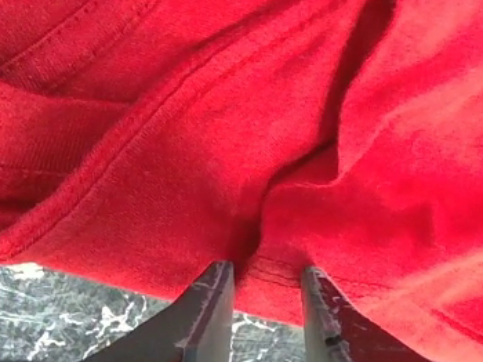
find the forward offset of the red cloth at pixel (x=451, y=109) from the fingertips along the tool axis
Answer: approximately 0.05 m
